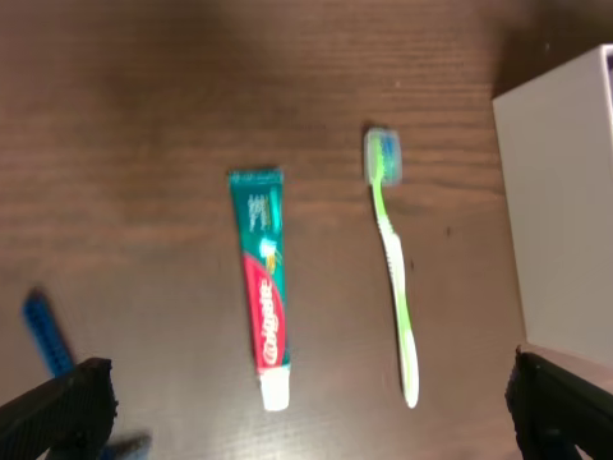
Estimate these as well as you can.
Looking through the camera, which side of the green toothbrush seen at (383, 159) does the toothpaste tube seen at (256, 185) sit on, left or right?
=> left
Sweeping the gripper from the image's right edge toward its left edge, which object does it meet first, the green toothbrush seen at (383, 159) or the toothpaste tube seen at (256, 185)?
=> the green toothbrush
